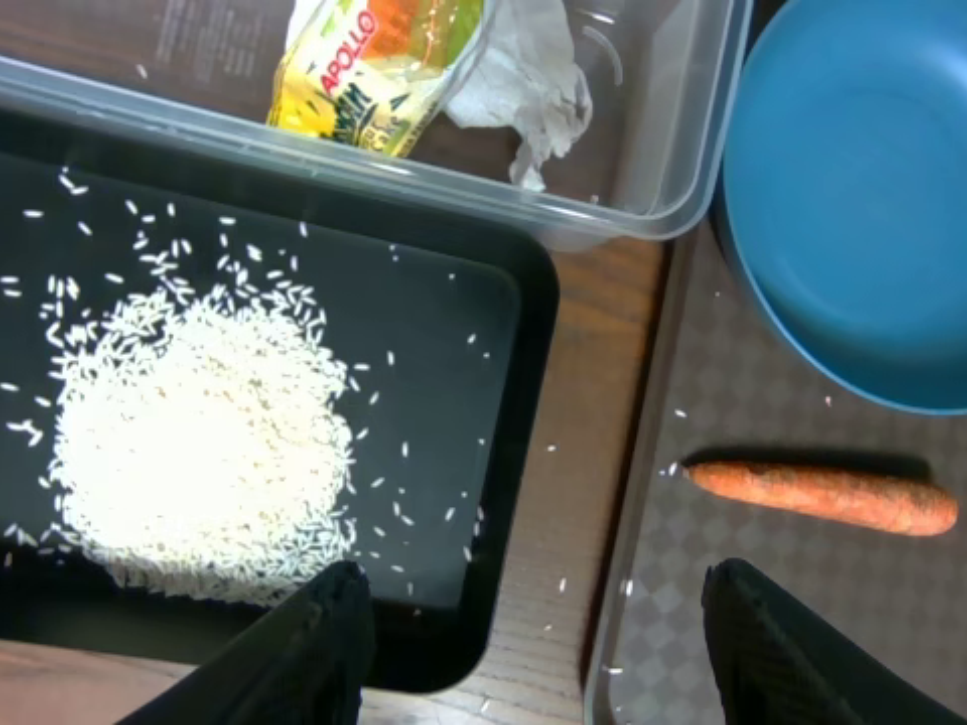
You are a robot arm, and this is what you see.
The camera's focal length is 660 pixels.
Does the gripper undershoot the dark blue bowl at (933, 182) with its fingertips when it advances 47 cm in its pointing direction? Reply YES or NO.
NO
In the photo, is the black tray at (381, 252) right or left of the carrot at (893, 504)?
Left
Must the dark blue bowl at (933, 182) go left or right to be in the horizontal centre of the picture?
Left
To be placed on the carrot, does the dark blue bowl at (933, 182) have to go down or up in the frame?
Down
